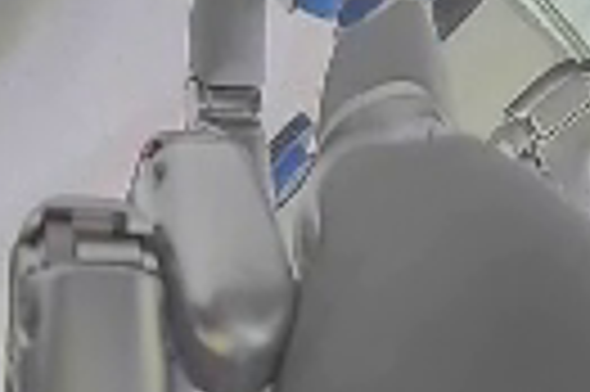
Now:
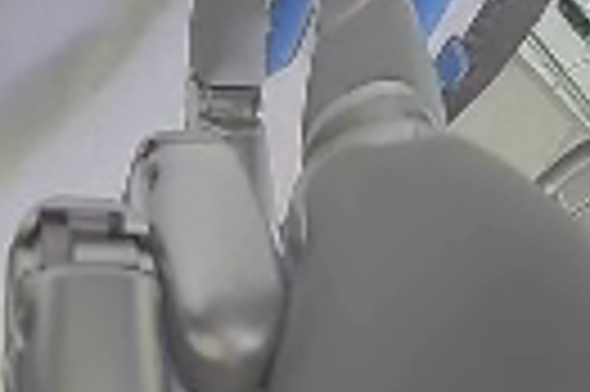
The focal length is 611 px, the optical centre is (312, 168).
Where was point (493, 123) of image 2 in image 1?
[474, 57]
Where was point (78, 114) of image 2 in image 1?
[44, 42]
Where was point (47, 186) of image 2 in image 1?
[18, 115]
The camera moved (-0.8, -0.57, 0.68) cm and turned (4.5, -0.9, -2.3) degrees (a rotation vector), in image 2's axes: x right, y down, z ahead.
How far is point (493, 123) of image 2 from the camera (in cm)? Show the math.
Same point in image 1: (474, 57)
Lens distortion: too large to triangulate
Depth ≈ 119.2 cm
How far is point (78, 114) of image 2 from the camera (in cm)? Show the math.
Same point in image 1: (44, 42)
Lens distortion: too large to triangulate
Depth ≈ 12.8 cm
